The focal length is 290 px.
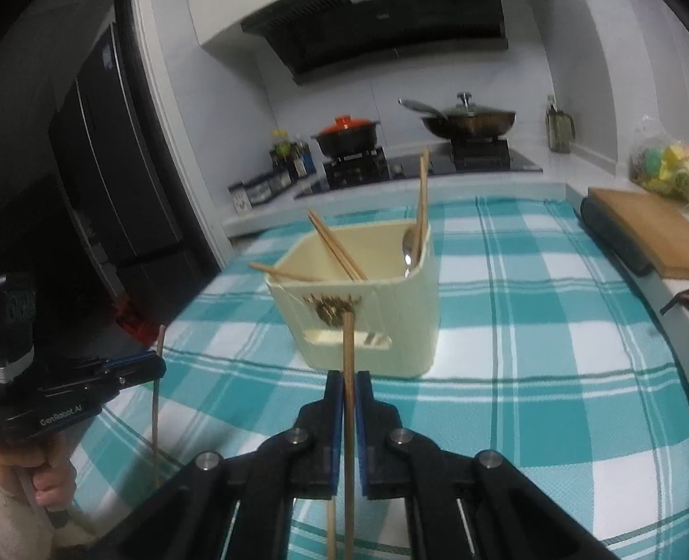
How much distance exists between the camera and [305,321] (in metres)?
0.287

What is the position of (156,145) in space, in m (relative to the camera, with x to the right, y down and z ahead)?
(-0.601, -0.444, 0.710)

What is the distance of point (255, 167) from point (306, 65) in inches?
19.02

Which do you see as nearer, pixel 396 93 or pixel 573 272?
pixel 573 272

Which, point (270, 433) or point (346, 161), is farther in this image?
point (346, 161)

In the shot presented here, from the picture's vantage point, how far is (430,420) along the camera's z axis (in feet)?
0.774

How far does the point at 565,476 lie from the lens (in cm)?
13.9

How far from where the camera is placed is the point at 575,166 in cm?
60.9

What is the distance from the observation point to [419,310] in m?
0.249

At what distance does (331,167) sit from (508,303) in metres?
0.784

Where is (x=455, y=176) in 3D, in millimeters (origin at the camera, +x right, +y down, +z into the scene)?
(288, -275, 682)

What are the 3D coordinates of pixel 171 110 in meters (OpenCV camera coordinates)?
(-0.536, -0.544, 0.669)

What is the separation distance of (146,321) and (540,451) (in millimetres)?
1901

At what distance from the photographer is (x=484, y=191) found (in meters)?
0.605

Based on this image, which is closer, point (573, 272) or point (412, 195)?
point (573, 272)

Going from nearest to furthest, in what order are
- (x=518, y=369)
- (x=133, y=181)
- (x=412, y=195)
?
1. (x=518, y=369)
2. (x=412, y=195)
3. (x=133, y=181)

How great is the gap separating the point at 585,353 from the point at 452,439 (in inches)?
7.13

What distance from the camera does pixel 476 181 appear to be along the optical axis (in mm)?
618

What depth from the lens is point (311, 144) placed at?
1238 millimetres

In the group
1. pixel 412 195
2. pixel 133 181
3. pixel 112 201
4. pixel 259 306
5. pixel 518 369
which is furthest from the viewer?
pixel 112 201

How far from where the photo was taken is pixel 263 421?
283 millimetres

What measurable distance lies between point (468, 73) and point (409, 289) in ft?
3.718

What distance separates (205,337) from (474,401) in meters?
0.429
